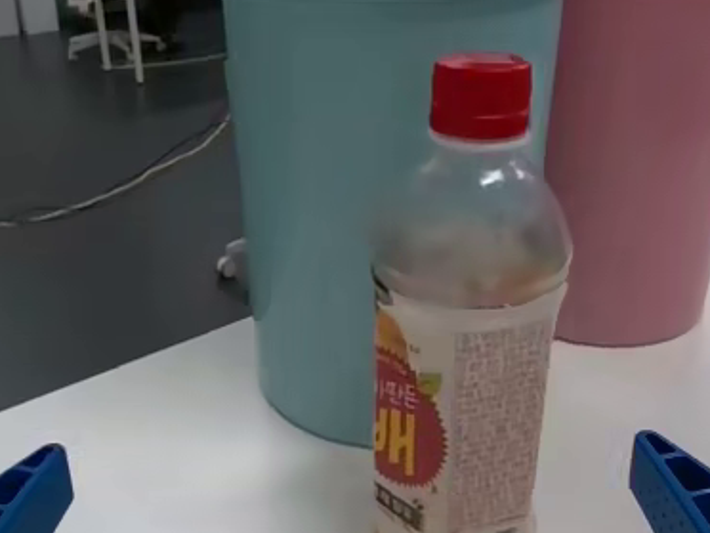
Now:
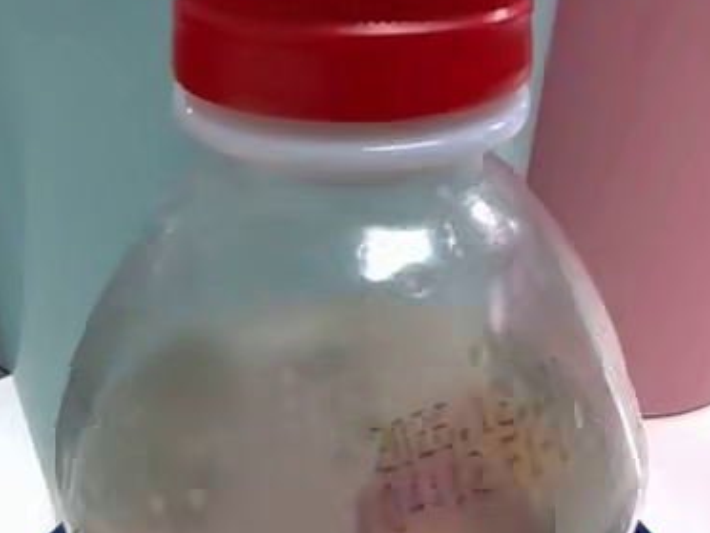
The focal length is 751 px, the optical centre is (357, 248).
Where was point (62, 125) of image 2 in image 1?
[338, 150]
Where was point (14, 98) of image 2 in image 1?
[316, 139]
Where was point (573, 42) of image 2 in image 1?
[563, 111]
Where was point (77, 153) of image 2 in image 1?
[342, 162]
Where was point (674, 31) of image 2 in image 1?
[618, 104]
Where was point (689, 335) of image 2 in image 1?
[647, 288]
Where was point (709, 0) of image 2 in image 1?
[634, 87]
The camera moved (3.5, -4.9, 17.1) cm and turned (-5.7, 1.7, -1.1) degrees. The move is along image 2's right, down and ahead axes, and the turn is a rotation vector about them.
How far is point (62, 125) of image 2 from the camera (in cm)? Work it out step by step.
In image 1: (338, 150)
Lens distortion: small
Without the rotation = (338, 150) rotated by (5.7, -1.7, 1.1) degrees = (318, 72)
Parallax in x = 318 − 62 = 256 px
Pixels from centre = 318 − 357 = -39 px
Depth = (focal length × move right − pixels from centre × move ahead) / parallax = (751 × 3.5 − (-39) × 17.1) / 256 = (2628.5 − (-666.9)) / 256 = 3295.4 / 256 = 12.9 cm
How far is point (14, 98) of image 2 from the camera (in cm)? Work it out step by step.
In image 1: (316, 139)
Lens distortion: small
Without the rotation = (316, 139) rotated by (5.7, -1.7, 1.1) degrees = (295, 60)
Parallax in x = 295 − 14 = 281 px
Pixels from centre = 295 − 357 = -62 px
Depth = (focal length × move right − pixels from centre × move ahead) / parallax = (751 × 3.5 − (-62) × 17.1) / 281 = (2628.5 − (-1060.2)) / 281 = 3688.7 / 281 = 13.1 cm
